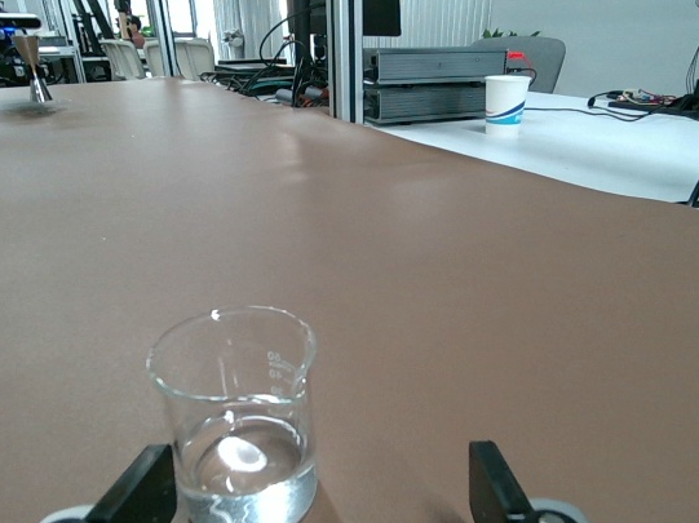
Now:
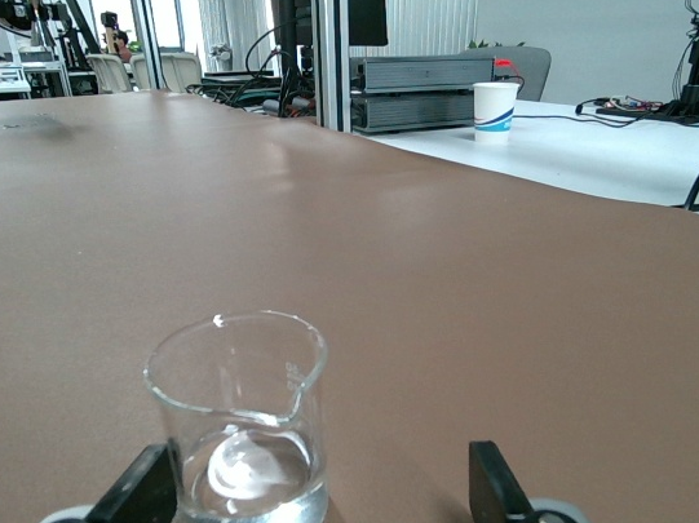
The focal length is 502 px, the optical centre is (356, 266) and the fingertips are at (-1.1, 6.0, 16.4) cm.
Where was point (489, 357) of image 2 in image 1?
[491, 347]
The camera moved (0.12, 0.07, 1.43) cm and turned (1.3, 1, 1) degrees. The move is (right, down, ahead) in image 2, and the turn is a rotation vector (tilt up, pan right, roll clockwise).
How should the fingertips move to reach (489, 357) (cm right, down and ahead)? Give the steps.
Match in image 1: (491, 347)
Lens distortion: small
With the camera's turn undone = (491, 347) rotated by (-1.3, -1, -1) degrees = (484, 356)
Disparity in x = 484 − 489 = -5 px, too small to triangulate
Estimated depth ≈ 23.4 cm
Right of the camera = (x − centre x) × depth / focal length = (489 − 356) × 23.4 / 502 = 6.2 cm
Down from the camera = (y − centre y) × depth / focal length = (357 − 266) × 23.4 / 502 = 4.2 cm
Offset = (right, down, depth) − fingertips = (6.2, 4.2, 23.4) − (-1.1, 6.0, 16.4) = (7.3, -1.8, 7.0) cm
Is that point where the fingertips would close? no
